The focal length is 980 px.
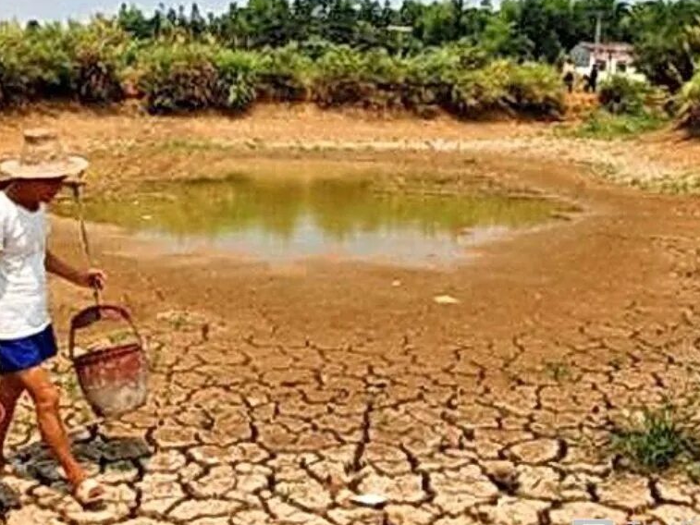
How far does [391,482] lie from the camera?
391 centimetres

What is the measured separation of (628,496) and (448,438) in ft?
2.83

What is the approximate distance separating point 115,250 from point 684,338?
15.9ft

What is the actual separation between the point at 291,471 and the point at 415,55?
2062 centimetres

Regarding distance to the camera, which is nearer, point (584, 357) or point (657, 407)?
point (657, 407)

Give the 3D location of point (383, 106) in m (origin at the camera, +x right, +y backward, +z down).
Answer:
(0.72, -21.47, -3.39)

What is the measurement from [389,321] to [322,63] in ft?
50.9

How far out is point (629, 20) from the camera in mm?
40963

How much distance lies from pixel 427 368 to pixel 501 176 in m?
9.49

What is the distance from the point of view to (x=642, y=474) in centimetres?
398

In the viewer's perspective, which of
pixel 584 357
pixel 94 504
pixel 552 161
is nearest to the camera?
pixel 94 504

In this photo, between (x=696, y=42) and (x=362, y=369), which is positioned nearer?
(x=362, y=369)

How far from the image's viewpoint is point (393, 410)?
471cm

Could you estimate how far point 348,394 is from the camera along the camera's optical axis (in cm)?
494

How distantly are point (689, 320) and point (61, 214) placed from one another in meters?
6.61

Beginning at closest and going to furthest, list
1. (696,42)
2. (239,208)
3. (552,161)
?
(239,208), (552,161), (696,42)

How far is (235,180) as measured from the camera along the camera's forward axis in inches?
536

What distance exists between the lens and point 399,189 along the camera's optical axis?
12969 millimetres

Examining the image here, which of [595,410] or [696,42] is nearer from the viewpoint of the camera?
[595,410]

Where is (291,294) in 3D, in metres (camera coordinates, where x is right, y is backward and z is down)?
(-0.42, -7.01, 0.23)

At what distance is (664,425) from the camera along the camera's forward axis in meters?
4.27

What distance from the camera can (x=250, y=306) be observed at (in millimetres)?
6637

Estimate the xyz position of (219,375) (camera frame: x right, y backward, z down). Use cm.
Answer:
(-69, -515, 60)
